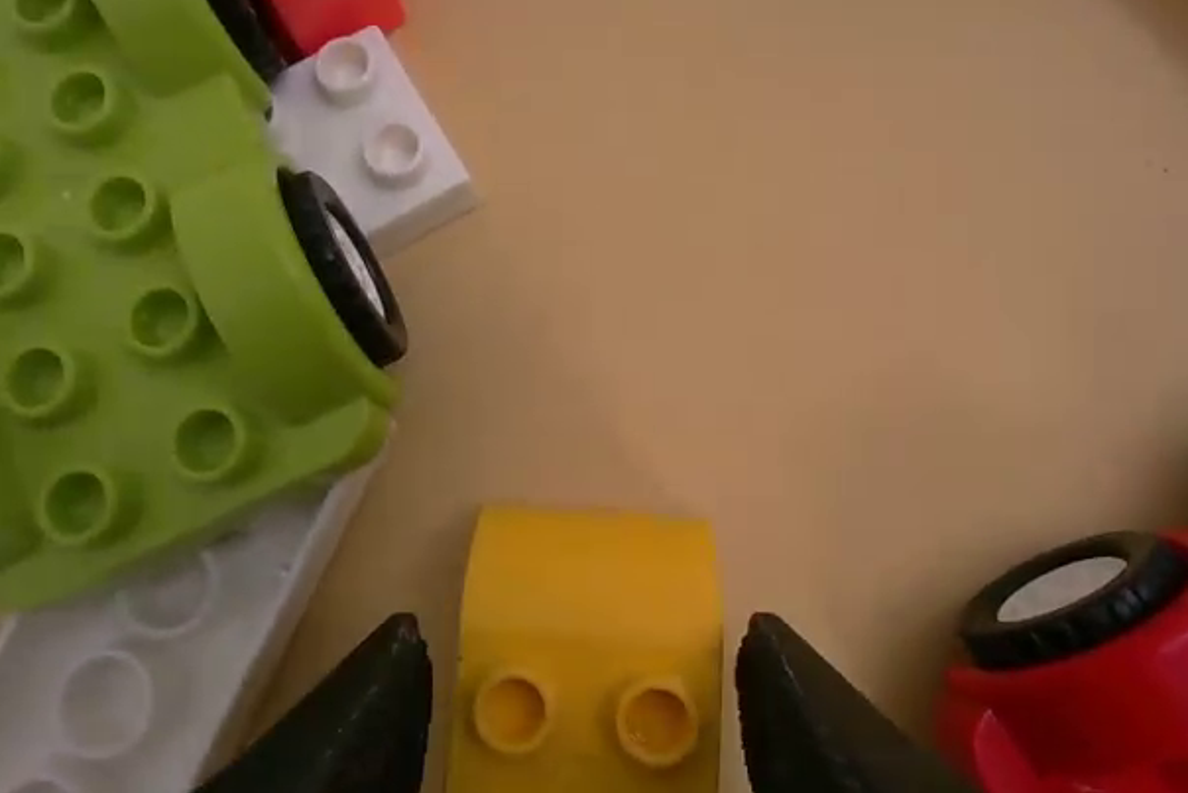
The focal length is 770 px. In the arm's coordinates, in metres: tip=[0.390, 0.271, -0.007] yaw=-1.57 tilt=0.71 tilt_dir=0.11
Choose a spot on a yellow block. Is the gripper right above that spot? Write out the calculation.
Yellow block: at (593, 579)
Spot straight below the gripper: (579, 658)
Gap right in the image ≈ 0.002 m
Gap up in the image ≈ 0.010 m
Image right, in the arm's axes = (cos(yaw), sin(yaw)) = (cos(-1.57), sin(-1.57)) = (0.001, -1.000)
Image up, in the arm's axes = (-sin(yaw), cos(yaw)) = (1.000, 0.001)
Move = gap right × image right + gap up × image up = 0.002 × (0.001, -1.000) + 0.010 × (1.000, 0.001) = (0.010, -0.002) m
Goal = tip + move = (0.390, 0.271) + (0.010, -0.002) = (0.400, 0.269) m
Length of the move = √(0.010² + (-0.002)²) = 0.010 m
Lined up (within 0.02 m)? 0.010 < 0.02, so yes
